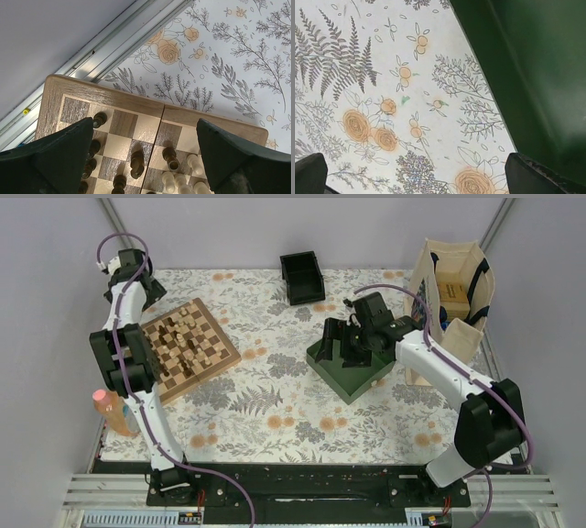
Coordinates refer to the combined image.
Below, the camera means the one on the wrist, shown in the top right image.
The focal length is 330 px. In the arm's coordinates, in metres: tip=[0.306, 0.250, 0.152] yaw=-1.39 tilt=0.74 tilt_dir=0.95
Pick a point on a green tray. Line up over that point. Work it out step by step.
Green tray: pixel (564, 24)
Spot straight below the gripper: (509, 89)
Gap right in the picture ≈ 0.035 m
Gap up in the picture ≈ 0.052 m
Picture right, in the arm's axes = (cos(yaw), sin(yaw)) = (cos(-1.39), sin(-1.39)) = (0.180, -0.984)
Picture up, in the arm's axes = (-sin(yaw), cos(yaw)) = (0.984, 0.180)
Move = gap right × picture right + gap up × picture up = 0.035 × (0.180, -0.984) + 0.052 × (0.984, 0.180) = (0.057, -0.025) m
Target = tip + move = (0.306, 0.250) + (0.057, -0.025) = (0.363, 0.225) m
Length of the move = √(0.057² + (-0.025)²) = 0.062 m
Lined up before moving (within 0.02 m)? 0.062 ≥ 0.02, so no
